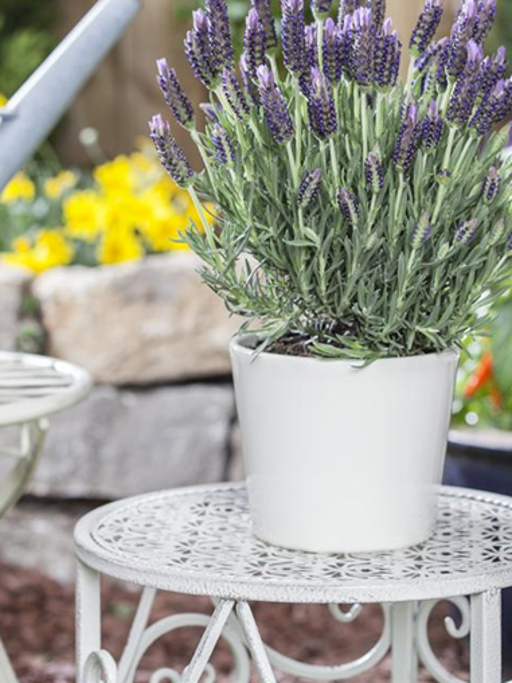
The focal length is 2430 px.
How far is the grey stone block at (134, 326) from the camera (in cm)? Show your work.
Opposite edges: (48, 345), (235, 321)
Real size: about 32.2 cm
Apparent size = sqrt((235 - 48)^2 + (345 - 321)^2) = 189 px
Depth = focal length * real size / apparent size = 2430 * 32.2 / 189 = 414.0 cm
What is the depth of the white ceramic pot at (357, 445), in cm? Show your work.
Opposite edges: (240, 445), (446, 445)
Real size: about 16.2 cm
Apparent size = 446 - 240 = 206 px
Depth = focal length * real size / apparent size = 2430 * 16.2 / 206 = 191.1 cm
